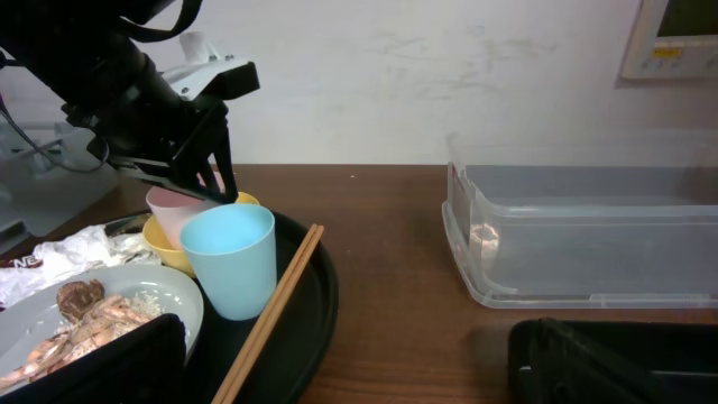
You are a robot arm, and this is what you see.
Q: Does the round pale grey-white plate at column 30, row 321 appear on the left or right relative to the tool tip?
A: left
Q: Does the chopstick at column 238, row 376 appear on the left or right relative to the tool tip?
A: left
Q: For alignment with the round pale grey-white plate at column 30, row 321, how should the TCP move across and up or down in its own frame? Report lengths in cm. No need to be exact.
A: 29 cm left, 16 cm down
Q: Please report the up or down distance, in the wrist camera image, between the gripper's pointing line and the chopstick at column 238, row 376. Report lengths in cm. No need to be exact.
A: 15 cm down
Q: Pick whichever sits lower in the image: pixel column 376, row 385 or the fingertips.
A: pixel column 376, row 385
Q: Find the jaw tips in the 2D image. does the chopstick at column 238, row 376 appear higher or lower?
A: lower
